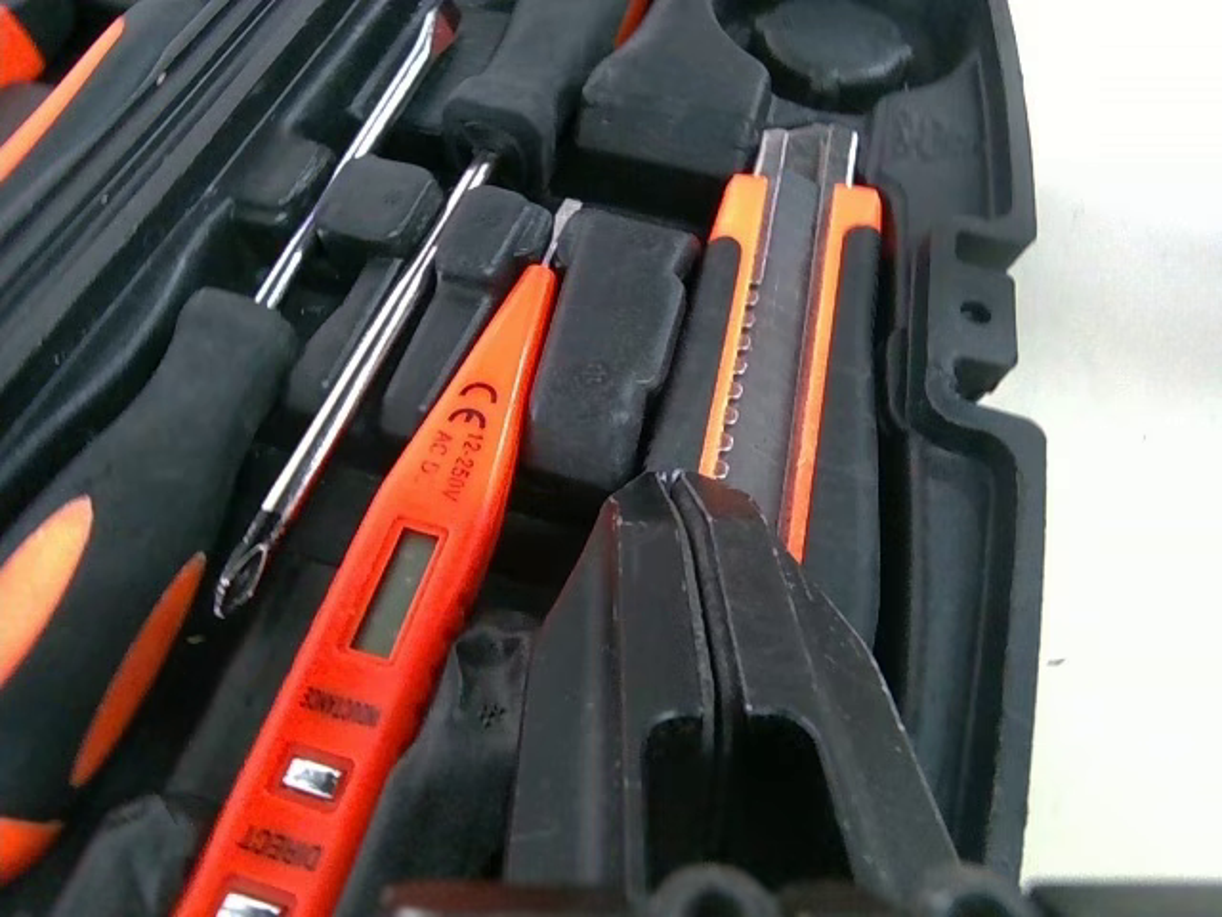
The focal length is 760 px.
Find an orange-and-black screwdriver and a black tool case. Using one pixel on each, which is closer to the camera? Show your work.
Orange-and-black screwdriver: at (350, 707), depth ≈ 8.5 cm
Black tool case: at (180, 201), depth ≈ 12.0 cm
Depths: 8.5 < 12.0
Closer to the camera: orange-and-black screwdriver
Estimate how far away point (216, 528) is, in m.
0.103
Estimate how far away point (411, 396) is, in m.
0.108
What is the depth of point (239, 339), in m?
0.110
